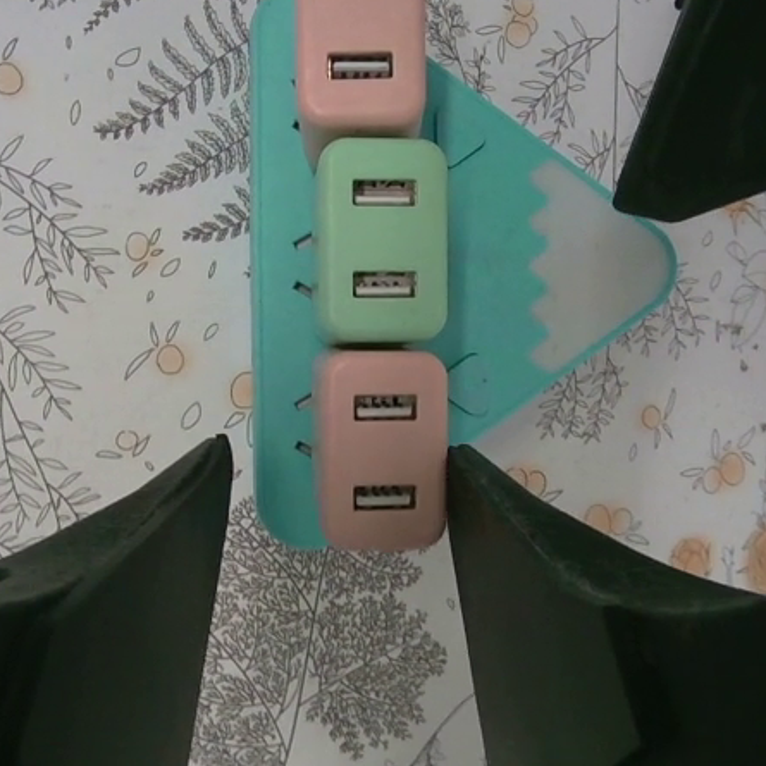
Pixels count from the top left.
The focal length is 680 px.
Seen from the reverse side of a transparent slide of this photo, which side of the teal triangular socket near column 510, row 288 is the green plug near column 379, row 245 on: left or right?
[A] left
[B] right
[B] right
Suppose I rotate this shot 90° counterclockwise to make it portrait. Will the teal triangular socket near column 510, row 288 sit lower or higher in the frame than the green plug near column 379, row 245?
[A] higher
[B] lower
[A] higher
